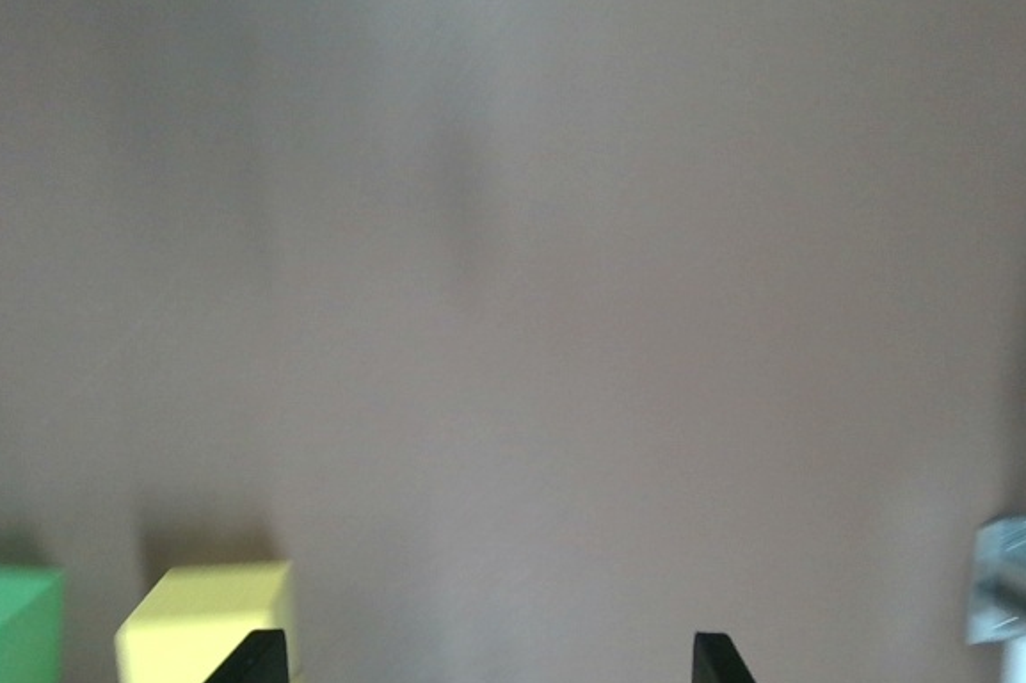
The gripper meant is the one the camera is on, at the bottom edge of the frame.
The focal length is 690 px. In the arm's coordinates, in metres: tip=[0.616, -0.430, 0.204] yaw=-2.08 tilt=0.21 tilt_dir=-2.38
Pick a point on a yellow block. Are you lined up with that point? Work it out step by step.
Yellow block: at (201, 609)
Spot straight below the gripper: (435, 476)
Gap right in the image ≈ -0.109 m
Gap up in the image ≈ -0.041 m
Image right, in the arm's axes = (cos(yaw), sin(yaw)) = (cos(-2.08), sin(-2.08)) = (-0.487, -0.873)
Image up, in the arm's axes = (-sin(yaw), cos(yaw)) = (0.873, -0.487)
Move = gap right * image right + gap up * image up = -0.109 * (-0.487, -0.873) + (-0.041) * (0.873, -0.487) = (0.017, 0.115) m
New position = tip + move = (0.616, -0.430) + (0.017, 0.115) = (0.633, -0.315) m
Distance to move = sqrt(0.017^2 + 0.115^2) = 0.116 m
Lined up (within 0.02 m)? 0.116 >= 0.02, so no
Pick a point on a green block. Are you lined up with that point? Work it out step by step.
Green block: at (8, 603)
Spot straight below the gripper: (435, 476)
Gap right in the image ≈ -0.202 m
Gap up in the image ≈ -0.044 m
Image right, in the arm's axes = (cos(yaw), sin(yaw)) = (cos(-2.08), sin(-2.08)) = (-0.487, -0.873)
Image up, in the arm's axes = (-sin(yaw), cos(yaw)) = (0.873, -0.487)
Move = gap right * image right + gap up * image up = -0.202 * (-0.487, -0.873) + (-0.044) * (0.873, -0.487) = (0.060, 0.198) m
New position = tip + move = (0.616, -0.430) + (0.060, 0.198) = (0.676, -0.232) m
Distance to move = sqrt(0.060^2 + 0.198^2) = 0.207 m
Lined up (within 0.02 m)? 0.207 >= 0.02, so no
